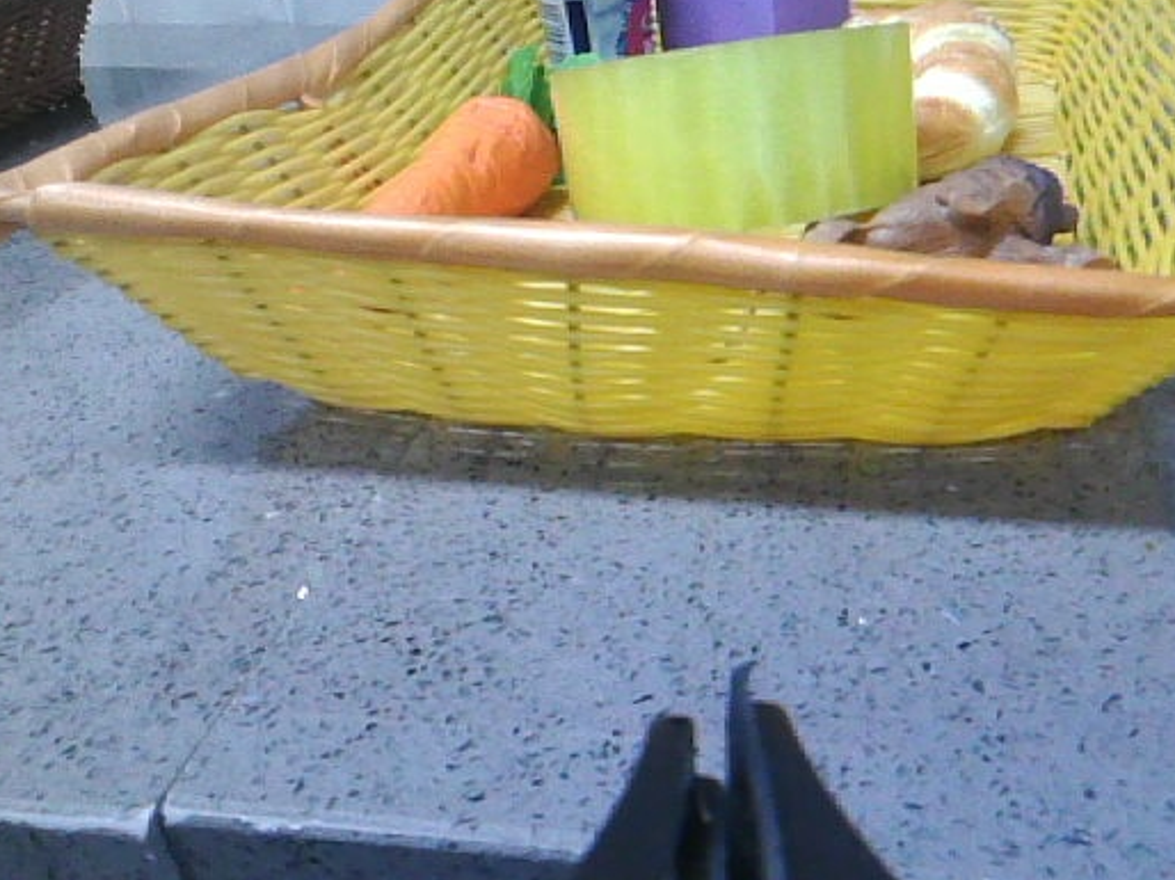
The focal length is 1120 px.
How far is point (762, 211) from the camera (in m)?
0.32
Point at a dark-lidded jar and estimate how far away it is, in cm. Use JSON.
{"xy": [590, 12], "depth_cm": 43.7}
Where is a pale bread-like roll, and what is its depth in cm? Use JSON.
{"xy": [961, 88], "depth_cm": 39.7}
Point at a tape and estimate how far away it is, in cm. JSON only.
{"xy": [732, 124], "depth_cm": 30.7}
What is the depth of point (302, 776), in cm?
19.6
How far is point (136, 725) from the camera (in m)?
0.21
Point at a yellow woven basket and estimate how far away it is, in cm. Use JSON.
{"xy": [661, 337], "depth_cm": 24.5}
